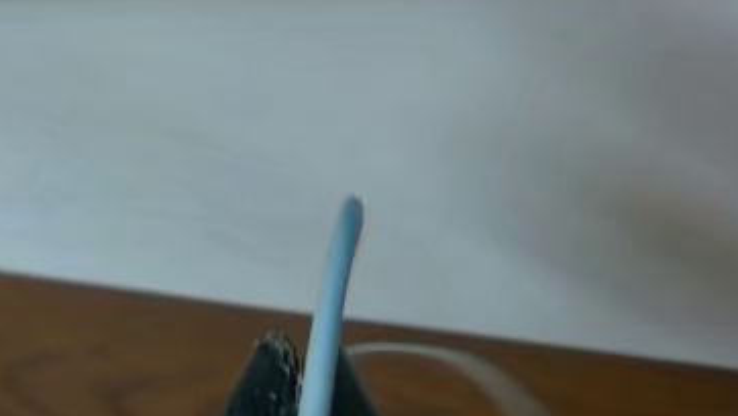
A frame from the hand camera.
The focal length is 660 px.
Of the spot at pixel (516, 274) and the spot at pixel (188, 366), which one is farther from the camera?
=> the spot at pixel (188, 366)
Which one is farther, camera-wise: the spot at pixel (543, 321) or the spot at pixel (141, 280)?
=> the spot at pixel (141, 280)
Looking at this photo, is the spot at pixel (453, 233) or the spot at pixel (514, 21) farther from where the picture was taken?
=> the spot at pixel (453, 233)
